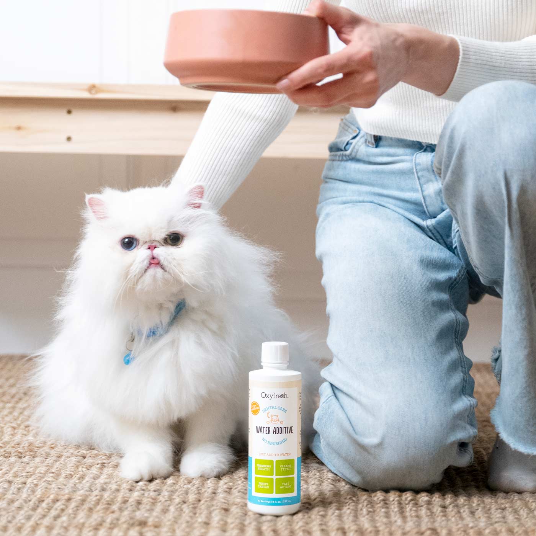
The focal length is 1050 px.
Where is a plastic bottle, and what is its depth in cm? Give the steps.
Location: (275, 435)
Opposite edges: (273, 515), (275, 341)
Apparent size = √((275 - 273)² + (515 - 341)²) = 174 px
Physical size ≈ 18.0 cm
Depth = focal length × physical size / apparent size = 1050 × 18.0 / 174 = 108.6 cm
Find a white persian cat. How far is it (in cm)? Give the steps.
Location: (162, 335)
Opposite edges: (147, 478), (175, 185)
Apparent size = √((175 - 147)² + (478 - 185)²) = 294 px
Physical size ≈ 33.7 cm
Depth = focal length × physical size / apparent size = 1050 × 33.7 / 294 = 120.4 cm
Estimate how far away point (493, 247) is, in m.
1.12
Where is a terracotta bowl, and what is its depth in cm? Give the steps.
Location: (241, 48)
Opposite edges: (165, 52), (328, 43)
Apparent size = √((328 - 165)² + (52 - 43)²) = 163 px
Physical size ≈ 15.7 cm
Depth = focal length × physical size / apparent size = 1050 × 15.7 / 163 = 101.1 cm
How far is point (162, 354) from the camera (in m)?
1.19
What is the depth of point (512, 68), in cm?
116.6
